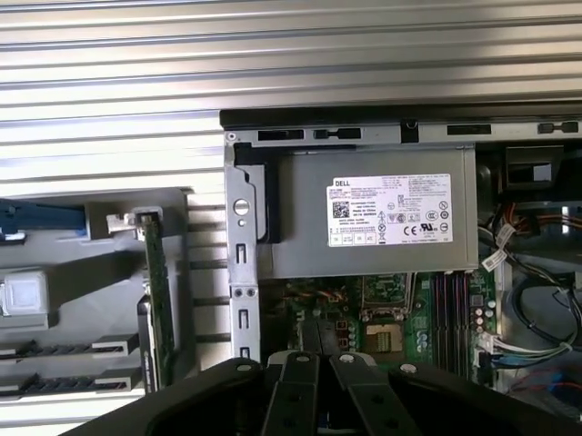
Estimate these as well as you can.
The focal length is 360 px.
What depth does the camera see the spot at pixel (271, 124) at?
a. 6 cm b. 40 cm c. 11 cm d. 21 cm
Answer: d
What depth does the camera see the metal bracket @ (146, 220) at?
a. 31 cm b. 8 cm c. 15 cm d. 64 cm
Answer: a
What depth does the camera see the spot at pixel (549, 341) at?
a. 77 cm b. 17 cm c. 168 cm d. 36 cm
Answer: d
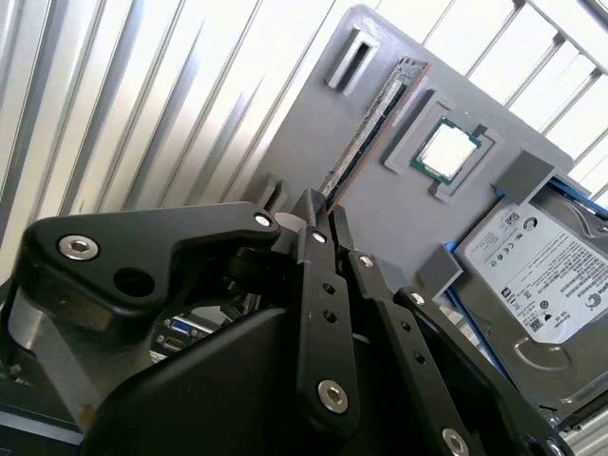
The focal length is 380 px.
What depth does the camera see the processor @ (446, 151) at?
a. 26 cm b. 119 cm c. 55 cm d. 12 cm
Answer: a
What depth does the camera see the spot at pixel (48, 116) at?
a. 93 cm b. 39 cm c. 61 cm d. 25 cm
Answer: d
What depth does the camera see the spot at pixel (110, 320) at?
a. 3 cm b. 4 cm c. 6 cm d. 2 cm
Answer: c
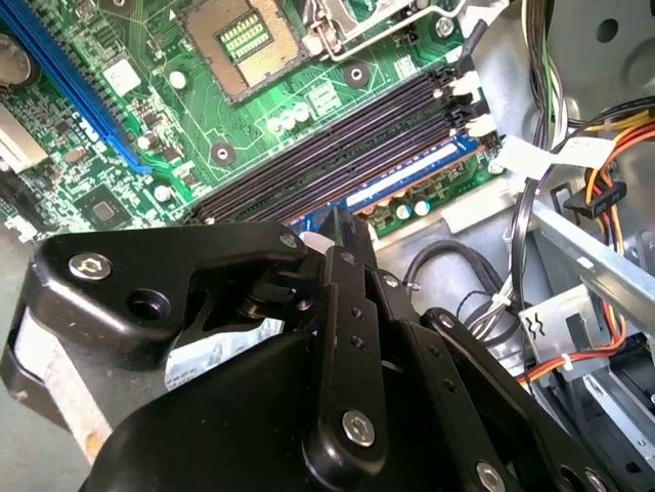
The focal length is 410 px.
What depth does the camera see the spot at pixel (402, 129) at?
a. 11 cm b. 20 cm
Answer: b
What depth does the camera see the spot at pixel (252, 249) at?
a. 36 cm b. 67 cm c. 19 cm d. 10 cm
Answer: d
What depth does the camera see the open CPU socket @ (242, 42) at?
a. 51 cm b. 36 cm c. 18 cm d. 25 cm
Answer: c
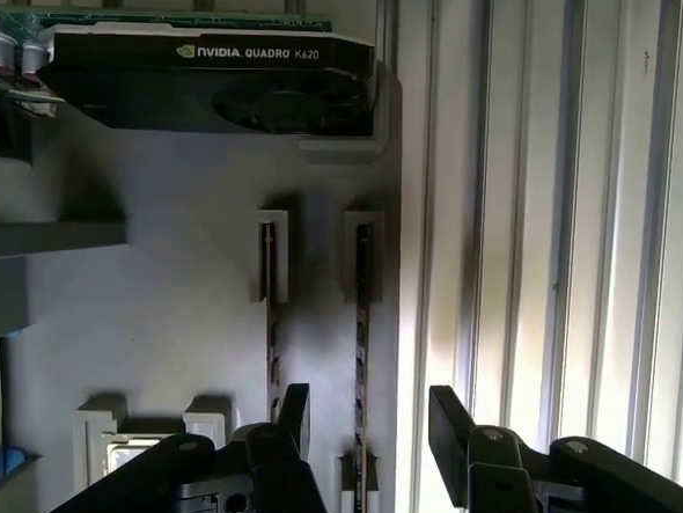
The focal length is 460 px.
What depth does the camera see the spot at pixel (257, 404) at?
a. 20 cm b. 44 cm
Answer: a
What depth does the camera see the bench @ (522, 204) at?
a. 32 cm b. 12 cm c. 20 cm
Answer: c
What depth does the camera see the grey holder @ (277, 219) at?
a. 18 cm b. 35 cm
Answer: a
